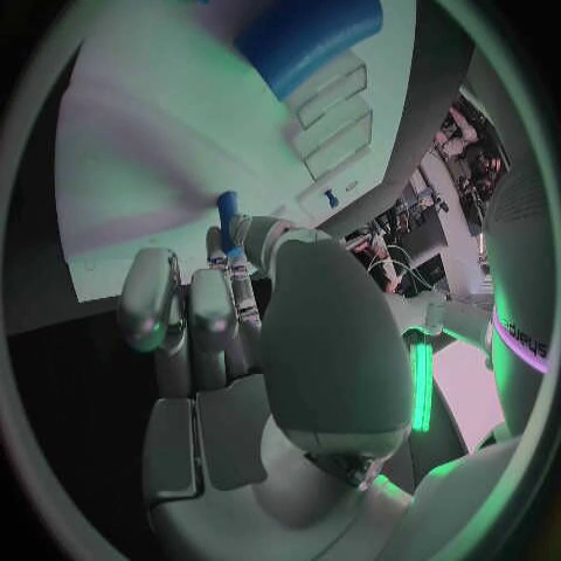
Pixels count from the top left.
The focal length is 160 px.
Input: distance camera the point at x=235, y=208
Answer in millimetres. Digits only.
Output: 115
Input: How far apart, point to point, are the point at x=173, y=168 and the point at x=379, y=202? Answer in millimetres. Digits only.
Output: 534
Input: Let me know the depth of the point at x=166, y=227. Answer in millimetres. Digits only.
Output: 114
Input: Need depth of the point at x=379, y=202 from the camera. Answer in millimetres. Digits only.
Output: 413
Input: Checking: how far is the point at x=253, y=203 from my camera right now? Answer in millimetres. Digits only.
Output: 161
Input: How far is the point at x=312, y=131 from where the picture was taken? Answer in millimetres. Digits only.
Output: 93
